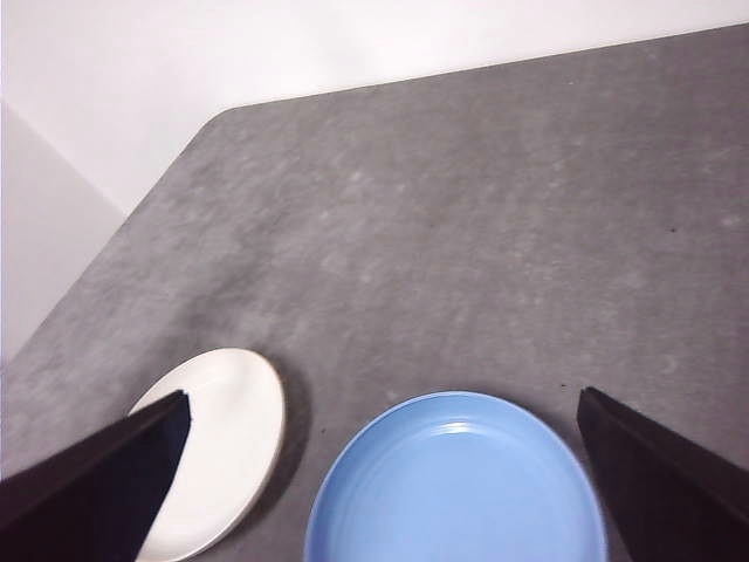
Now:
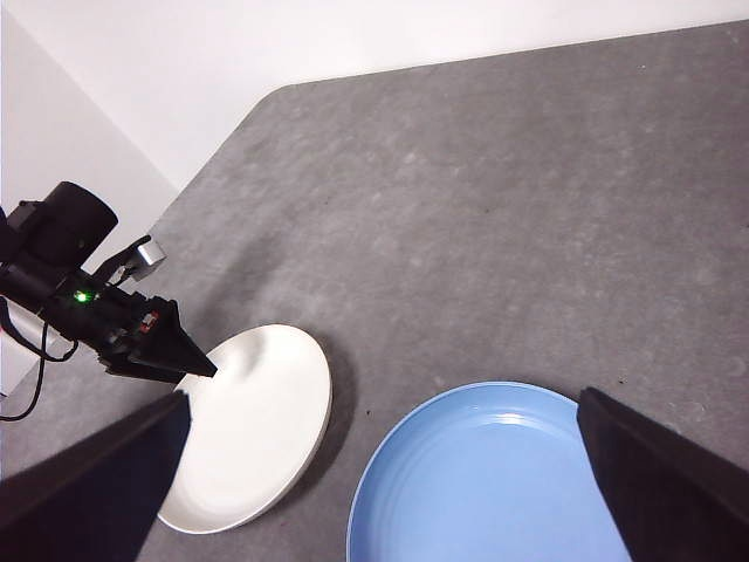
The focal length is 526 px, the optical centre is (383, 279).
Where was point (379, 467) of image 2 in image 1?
[335, 485]
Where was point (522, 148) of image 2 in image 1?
[463, 163]
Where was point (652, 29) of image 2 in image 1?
[578, 48]
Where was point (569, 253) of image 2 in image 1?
[510, 263]
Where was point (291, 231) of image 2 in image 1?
[241, 253]
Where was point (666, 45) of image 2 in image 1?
[591, 62]
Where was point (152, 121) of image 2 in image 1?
[94, 146]
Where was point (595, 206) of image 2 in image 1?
[532, 217]
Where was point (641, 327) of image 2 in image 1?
[579, 330]
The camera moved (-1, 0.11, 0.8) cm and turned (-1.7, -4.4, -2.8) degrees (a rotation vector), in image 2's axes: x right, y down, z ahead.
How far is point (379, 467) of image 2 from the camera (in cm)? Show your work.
In image 1: (335, 485)
Lens distortion: small
With the camera's turn undone = (335, 485) rotated by (1.7, 4.4, 2.8) degrees = (366, 465)
Parallax in x = 366 − 379 = -13 px
Pixels from centre = 366 − 383 = -17 px
Depth = (focal length × move right − pixels from centre × move ahead) ÷ parallax = (526 × (-1) − (-17) × 0.8) ÷ (-13) = (-526 − (-13.6)) ÷ (-13) = -512.4 ÷ (-13) = 39.4 cm
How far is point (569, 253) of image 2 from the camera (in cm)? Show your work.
In image 1: (510, 263)
Lens distortion: small
With the camera's turn undone = (510, 263) rotated by (1.7, 4.4, 2.8) degrees = (555, 254)
Parallax in x = 555 − 569 = -14 px
Pixels from centre = 555 − 383 = 172 px
Depth = (focal length × move right − pixels from centre × move ahead) ÷ parallax = (526 × (-1) − 172 × 0.8) ÷ (-14) = (-526 − 137.6) ÷ (-14) = -663.6 ÷ (-14) = 47.4 cm
